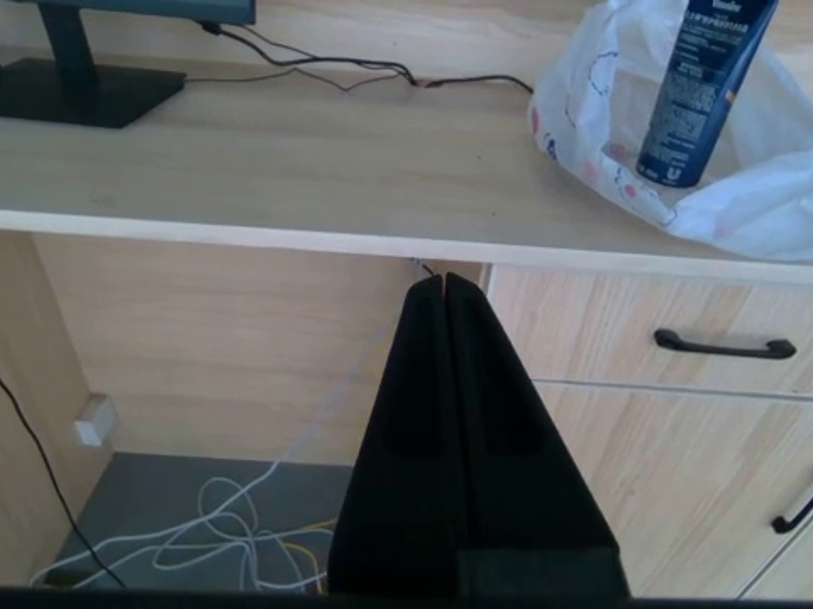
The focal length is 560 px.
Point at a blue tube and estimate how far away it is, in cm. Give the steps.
Location: (722, 31)
Edges: (668, 70), (733, 99)
Size in the image = √((733 − 668)² + (99 − 70)²) = 71 px
Real size ≈ 6.1 cm
Distance = focal length × real size / size in the image = 560 × 6.1 / 71 = 48.1 cm
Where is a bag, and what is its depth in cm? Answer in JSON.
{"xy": [783, 203], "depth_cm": 43.4}
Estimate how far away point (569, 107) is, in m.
0.520
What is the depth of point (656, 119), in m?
0.504
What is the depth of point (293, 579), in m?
1.152
